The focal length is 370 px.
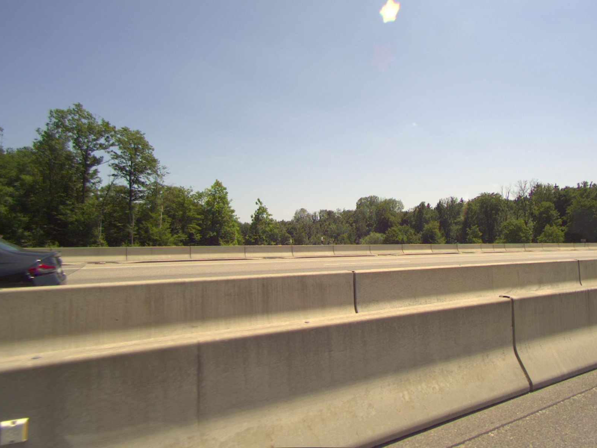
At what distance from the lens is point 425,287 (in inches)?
222

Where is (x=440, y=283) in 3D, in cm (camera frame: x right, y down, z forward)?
(228, 92, 578)

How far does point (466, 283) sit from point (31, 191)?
61.3m

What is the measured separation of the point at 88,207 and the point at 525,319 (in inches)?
2015

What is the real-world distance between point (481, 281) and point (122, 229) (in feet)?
174

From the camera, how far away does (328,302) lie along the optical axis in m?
4.78

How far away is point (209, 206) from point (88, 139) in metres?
18.4

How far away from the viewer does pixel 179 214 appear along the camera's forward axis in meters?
58.0

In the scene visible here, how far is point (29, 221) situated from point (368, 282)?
56.1m

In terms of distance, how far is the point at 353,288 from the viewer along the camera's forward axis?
16.3 feet

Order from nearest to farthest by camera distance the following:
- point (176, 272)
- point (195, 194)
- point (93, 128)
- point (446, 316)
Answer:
point (446, 316) → point (176, 272) → point (93, 128) → point (195, 194)

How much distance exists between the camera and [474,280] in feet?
20.4

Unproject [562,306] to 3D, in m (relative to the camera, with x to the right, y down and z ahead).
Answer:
(2.98, 0.90, 4.00)

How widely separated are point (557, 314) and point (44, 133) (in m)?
55.7

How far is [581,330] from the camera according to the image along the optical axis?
413cm

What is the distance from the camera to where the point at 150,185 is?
183 feet

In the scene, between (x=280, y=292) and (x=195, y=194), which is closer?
(x=280, y=292)

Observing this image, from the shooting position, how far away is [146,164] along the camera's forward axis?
58.2 metres

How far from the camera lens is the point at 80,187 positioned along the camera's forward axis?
4729cm

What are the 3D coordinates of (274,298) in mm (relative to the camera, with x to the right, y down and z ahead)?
(-279, 861, 4403)

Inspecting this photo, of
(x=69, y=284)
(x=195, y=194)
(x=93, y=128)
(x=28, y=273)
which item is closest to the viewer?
(x=69, y=284)

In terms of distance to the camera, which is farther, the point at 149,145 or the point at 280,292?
the point at 149,145

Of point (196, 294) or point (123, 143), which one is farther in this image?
point (123, 143)
